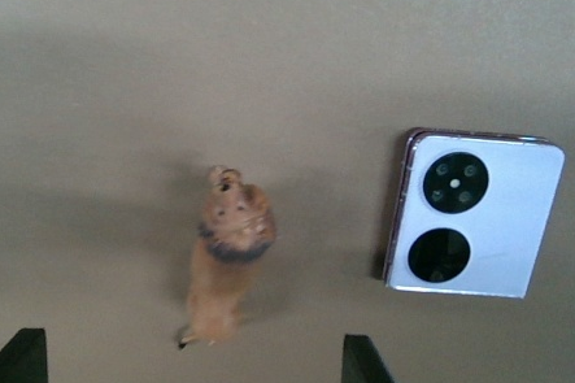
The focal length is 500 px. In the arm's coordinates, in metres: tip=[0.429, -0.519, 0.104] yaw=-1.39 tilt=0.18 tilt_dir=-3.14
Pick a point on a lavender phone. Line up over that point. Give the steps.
Lavender phone: pixel (475, 213)
Spot straight below the gripper: (208, 277)
Offset right in the image: about 0.129 m
Offset up in the image: about 0.018 m
Image right, in the arm's axes = (cos(yaw), sin(yaw)) = (cos(-1.39), sin(-1.39)) = (0.180, -0.984)
Image up, in the arm's axes = (-sin(yaw), cos(yaw)) = (0.984, 0.180)
Move = offset right * image right + offset up * image up = 0.129 * (0.180, -0.984) + 0.018 * (0.984, 0.180) = (0.041, -0.124) m
New position = tip + move = (0.429, -0.519) + (0.041, -0.124) = (0.470, -0.643) m
Distance to move = sqrt(0.041^2 + (-0.124)^2) = 0.131 m
Already lined up (within 0.02 m)? 0.131 >= 0.02, so no
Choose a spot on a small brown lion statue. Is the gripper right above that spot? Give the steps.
Small brown lion statue: pixel (230, 259)
Spot straight below the gripper: (208, 277)
Offset right in the image: about 0.010 m
Offset up in the image: about 0.018 m
Image right, in the arm's axes = (cos(yaw), sin(yaw)) = (cos(-1.39), sin(-1.39)) = (0.180, -0.984)
Image up, in the arm's axes = (-sin(yaw), cos(yaw)) = (0.984, 0.180)
Move = offset right * image right + offset up * image up = 0.010 * (0.180, -0.984) + 0.018 * (0.984, 0.180) = (0.020, -0.007) m
New position = tip + move = (0.429, -0.519) + (0.020, -0.007) = (0.449, -0.526) m
Distance to move = sqrt(0.020^2 + (-0.007)^2) = 0.021 m
Lined up (within 0.02 m)? 0.021 >= 0.02, so no
